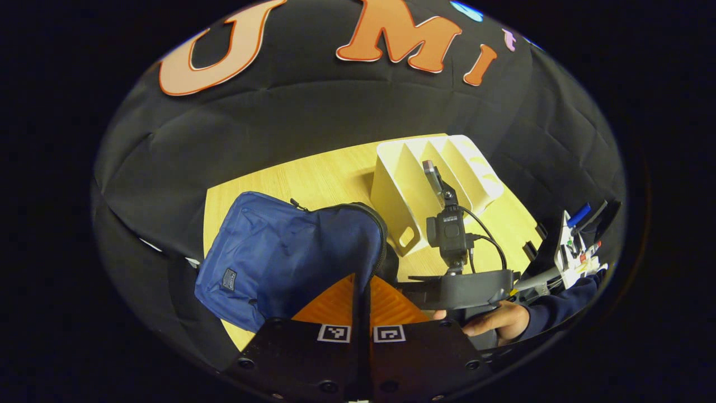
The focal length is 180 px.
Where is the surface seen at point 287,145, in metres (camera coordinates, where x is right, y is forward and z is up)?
(-0.226, 0.522, 0.219)

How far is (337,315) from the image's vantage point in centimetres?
8.0

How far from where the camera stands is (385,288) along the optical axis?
4.46 inches

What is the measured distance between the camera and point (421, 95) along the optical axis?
0.49 m

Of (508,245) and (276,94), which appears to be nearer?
(276,94)

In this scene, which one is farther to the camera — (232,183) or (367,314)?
(232,183)

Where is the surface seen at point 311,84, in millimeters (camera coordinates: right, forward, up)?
(-117, 346, 349)

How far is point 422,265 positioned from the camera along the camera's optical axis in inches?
17.04

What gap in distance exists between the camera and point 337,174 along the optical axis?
0.61 metres

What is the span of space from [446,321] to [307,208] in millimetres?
499

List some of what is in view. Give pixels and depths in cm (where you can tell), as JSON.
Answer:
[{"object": "blue schoolbag", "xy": [279, 257]}, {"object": "wooden counter", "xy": [313, 179], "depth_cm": 58.8}, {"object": "cream bookshelf", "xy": [409, 186]}]

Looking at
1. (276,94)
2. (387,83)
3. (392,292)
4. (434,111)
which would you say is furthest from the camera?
(434,111)

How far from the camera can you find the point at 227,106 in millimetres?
290

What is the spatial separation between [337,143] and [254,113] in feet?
1.06

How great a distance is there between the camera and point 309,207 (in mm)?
521

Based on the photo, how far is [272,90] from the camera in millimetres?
315

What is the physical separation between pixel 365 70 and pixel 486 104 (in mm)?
504

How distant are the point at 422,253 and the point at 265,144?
58.7 centimetres
